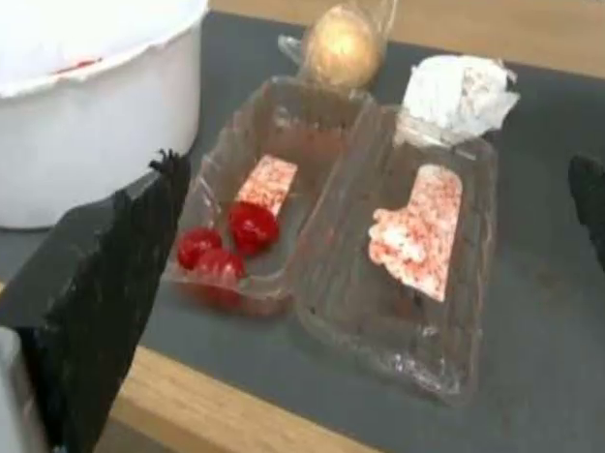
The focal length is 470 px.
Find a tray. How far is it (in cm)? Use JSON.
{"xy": [304, 123], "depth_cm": 43.6}
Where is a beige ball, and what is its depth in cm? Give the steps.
Position in the image: (343, 47)
Edge pixels: (304, 46), (382, 46)
Apparent span = 382 − 304 = 78 px
Real span ≈ 7.9 cm
Distance from the camera = focal length × real span / apparent span = 470 × 7.9 / 78 = 47.6 cm
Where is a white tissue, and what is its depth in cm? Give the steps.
Position in the image: (462, 96)
Edge pixels: (404, 99), (518, 99)
Apparent span = 518 − 404 = 114 px
Real span ≈ 10.9 cm
Distance from the camera = focal length × real span / apparent span = 470 × 10.9 / 114 = 44.9 cm
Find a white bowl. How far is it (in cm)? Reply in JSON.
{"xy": [26, 142], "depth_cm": 30.1}
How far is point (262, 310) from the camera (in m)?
0.29
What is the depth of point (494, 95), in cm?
45.4
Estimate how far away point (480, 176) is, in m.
0.39
